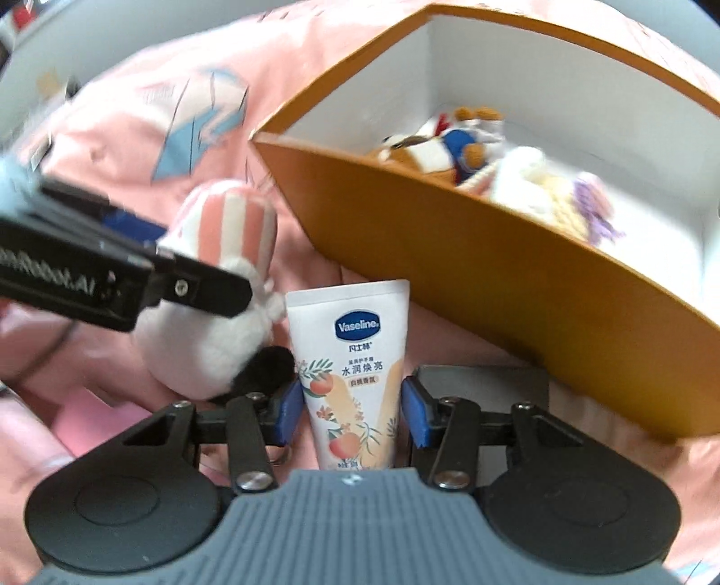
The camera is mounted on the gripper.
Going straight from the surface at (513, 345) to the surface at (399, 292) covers 10.3 cm.
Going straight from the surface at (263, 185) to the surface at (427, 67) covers 17.5 cm.
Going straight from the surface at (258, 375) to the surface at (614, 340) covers 16.0 cm.
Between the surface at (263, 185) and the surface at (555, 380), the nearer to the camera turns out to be the surface at (555, 380).
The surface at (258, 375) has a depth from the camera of 14.1 cm.
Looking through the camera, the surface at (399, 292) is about 11.5 cm away.
